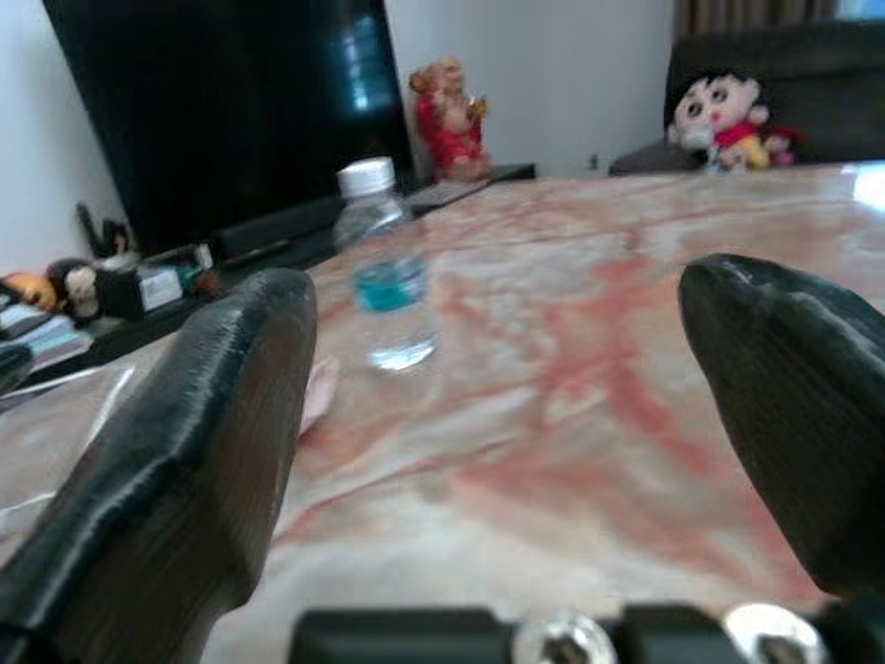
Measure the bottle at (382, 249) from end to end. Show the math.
True size ≈ 13.9 cm
Endpoints: (359, 163), (414, 364)
Size in the image = √((414 − 359)² + (364 − 163)²) = 208 px
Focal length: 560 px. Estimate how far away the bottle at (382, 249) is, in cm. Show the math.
Depth = focal length × true size ÷ size in the image = 560 × 13.9 ÷ 208 = 37.4 cm
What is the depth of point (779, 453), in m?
0.075
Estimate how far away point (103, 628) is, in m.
0.052
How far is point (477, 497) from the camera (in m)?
0.260
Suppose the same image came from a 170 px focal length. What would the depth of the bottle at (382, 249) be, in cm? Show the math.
Depth = focal length × true size ÷ size in the image = 170 × 13.9 ÷ 208 = 11.4 cm
